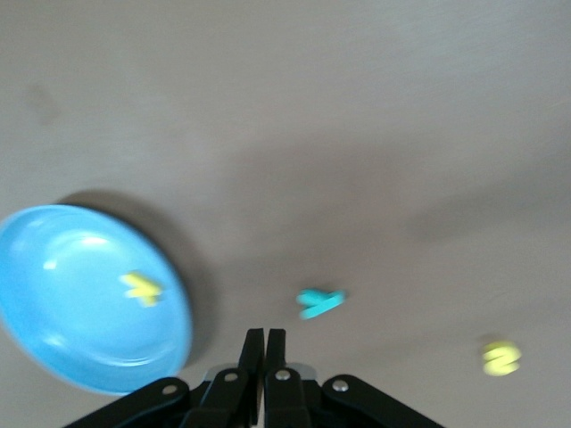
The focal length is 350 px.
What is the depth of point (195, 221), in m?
0.28
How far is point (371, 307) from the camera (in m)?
0.28
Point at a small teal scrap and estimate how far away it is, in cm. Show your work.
Pixel: (318, 302)
Endpoints: (299, 304), (341, 304)
Span in the image = 341 − 299 = 42 px
True span ≈ 3.5 cm
Distance = focal length × true span ÷ span in the image = 350 × 3.5 ÷ 42 = 29.2 cm
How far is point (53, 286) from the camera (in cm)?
33.1
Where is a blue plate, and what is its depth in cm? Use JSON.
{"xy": [94, 300], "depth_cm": 32.7}
